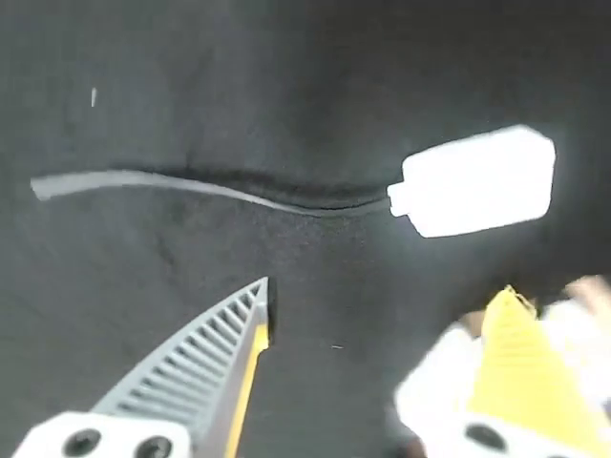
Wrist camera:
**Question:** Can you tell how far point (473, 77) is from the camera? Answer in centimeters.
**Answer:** 15.5 cm

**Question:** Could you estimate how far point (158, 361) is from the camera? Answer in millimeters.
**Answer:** 94 mm

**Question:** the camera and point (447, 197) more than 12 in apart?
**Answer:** no

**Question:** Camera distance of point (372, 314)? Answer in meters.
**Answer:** 0.206 m

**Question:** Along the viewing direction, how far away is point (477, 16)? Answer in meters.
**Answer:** 0.145 m

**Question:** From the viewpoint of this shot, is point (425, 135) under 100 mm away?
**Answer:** no

